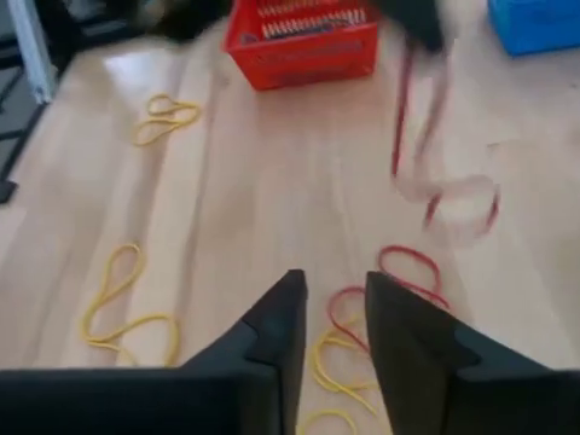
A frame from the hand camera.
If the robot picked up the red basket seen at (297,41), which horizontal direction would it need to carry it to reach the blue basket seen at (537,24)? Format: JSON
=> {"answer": "right"}
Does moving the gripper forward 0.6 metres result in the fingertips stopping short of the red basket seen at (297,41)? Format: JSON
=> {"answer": false}
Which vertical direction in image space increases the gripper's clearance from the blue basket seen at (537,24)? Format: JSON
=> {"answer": "down"}
